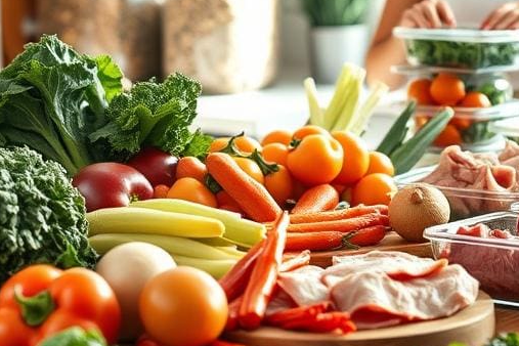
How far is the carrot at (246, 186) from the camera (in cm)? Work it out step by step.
Edge pixels: (211, 153), (273, 222)
Physical size ≈ 11.5 cm
Size in the image = √((273 − 211)² + (222 − 153)²) = 93 px
Focal length ≈ 1430 px
Distance = focal length × physical size / size in the image = 1430 × 11.5 / 93 = 176.8 cm
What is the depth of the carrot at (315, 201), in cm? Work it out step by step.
Edge pixels: (290, 211), (339, 203)
Physical size ≈ 6.4 cm
Size in the image = √((339 − 290)² + (211 − 203)²) = 50 px
Distance = focal length × physical size / size in the image = 1430 × 6.4 / 50 = 183.0 cm
